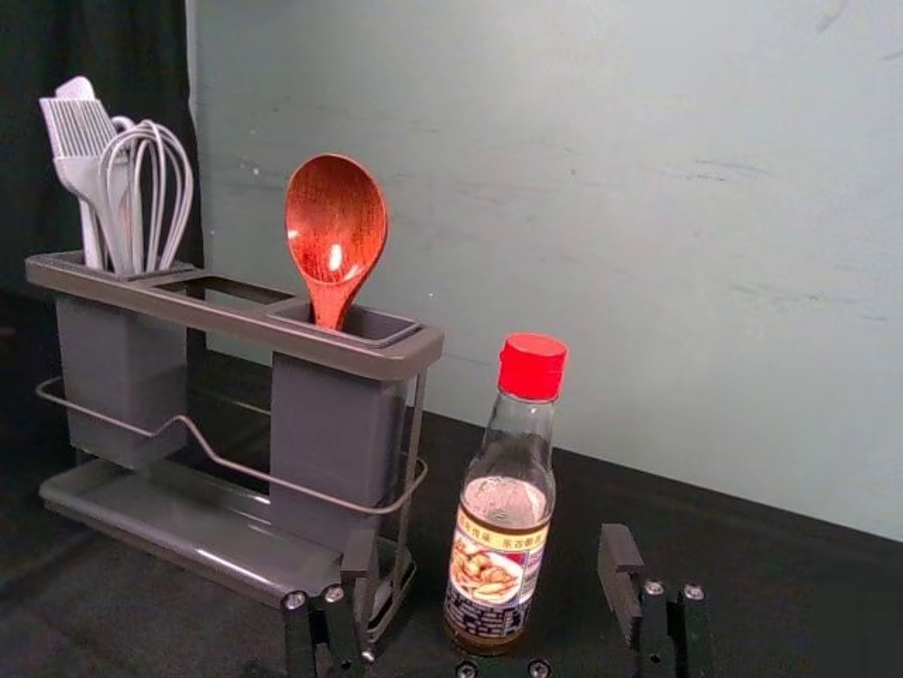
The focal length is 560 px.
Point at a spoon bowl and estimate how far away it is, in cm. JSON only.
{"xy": [336, 215], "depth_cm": 29.9}
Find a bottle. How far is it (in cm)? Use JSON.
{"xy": [505, 504], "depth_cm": 25.7}
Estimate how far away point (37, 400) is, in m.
0.471
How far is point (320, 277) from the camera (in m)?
0.294
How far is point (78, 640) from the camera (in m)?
0.267
